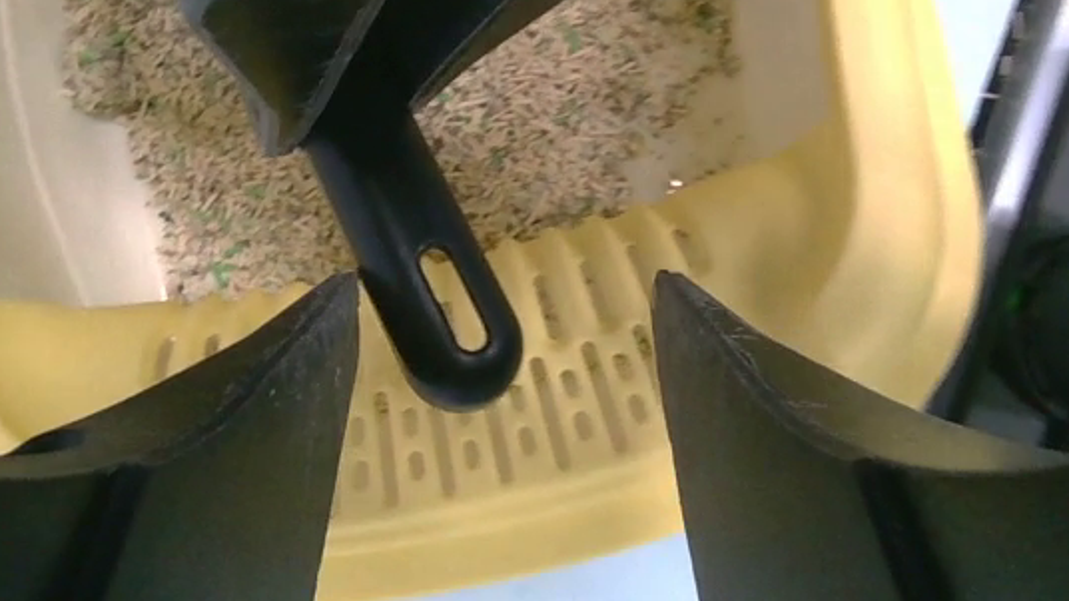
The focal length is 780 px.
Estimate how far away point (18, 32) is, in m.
0.28
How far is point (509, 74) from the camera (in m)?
0.27
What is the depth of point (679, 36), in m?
0.28
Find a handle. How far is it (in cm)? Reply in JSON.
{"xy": [381, 178], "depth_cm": 14.0}
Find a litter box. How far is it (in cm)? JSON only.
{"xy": [32, 318], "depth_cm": 18.6}
